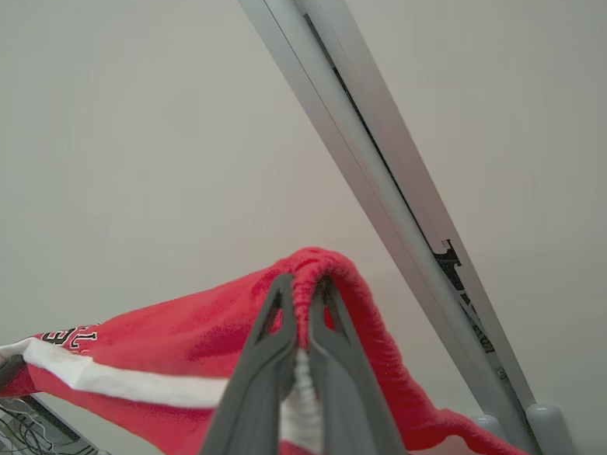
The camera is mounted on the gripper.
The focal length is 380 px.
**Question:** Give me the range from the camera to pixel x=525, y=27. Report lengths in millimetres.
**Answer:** 270 millimetres

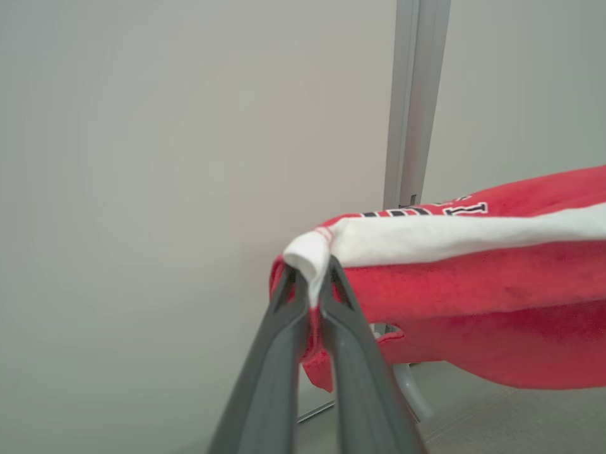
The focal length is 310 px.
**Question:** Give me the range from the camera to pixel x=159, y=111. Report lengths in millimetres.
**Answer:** 250 millimetres

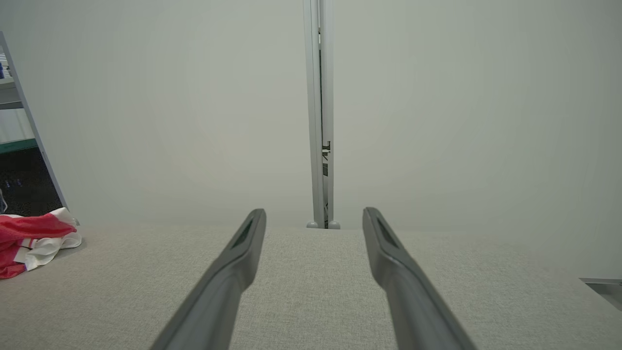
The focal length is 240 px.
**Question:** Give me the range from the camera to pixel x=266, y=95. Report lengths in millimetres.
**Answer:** 693 millimetres

